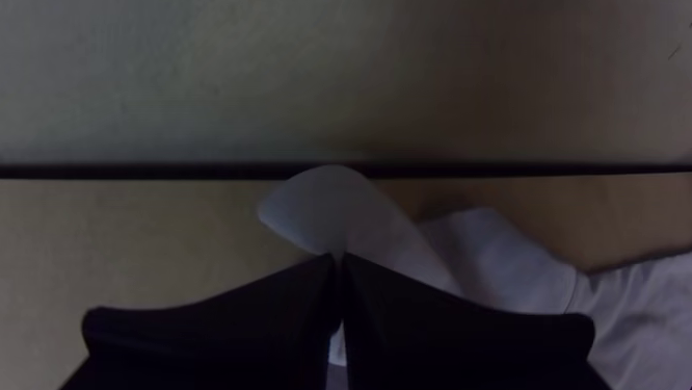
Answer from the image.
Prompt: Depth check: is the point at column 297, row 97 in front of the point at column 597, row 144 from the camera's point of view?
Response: Yes

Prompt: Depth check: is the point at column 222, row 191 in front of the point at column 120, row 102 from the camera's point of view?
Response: No

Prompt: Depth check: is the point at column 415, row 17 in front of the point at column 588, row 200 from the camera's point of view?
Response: Yes

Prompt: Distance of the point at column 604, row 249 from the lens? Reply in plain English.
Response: The scene depth at the point at column 604, row 249 is 21.7 centimeters.

